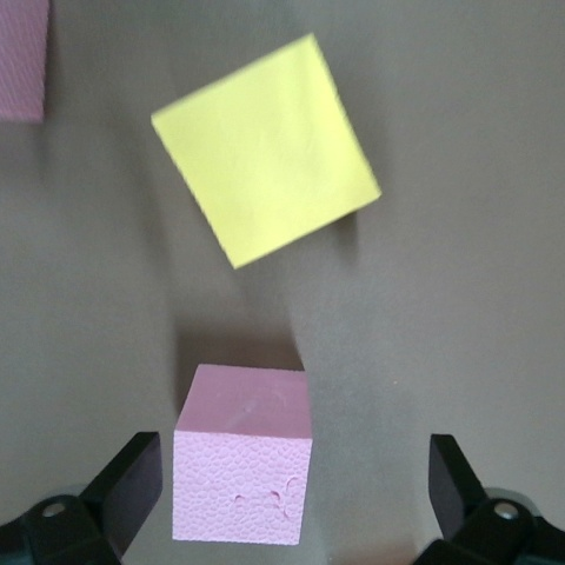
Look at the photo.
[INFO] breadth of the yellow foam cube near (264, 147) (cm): 6.2
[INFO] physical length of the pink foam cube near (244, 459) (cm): 8.4
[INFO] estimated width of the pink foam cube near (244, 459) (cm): 5.9
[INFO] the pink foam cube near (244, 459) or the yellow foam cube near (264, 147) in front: yellow foam cube
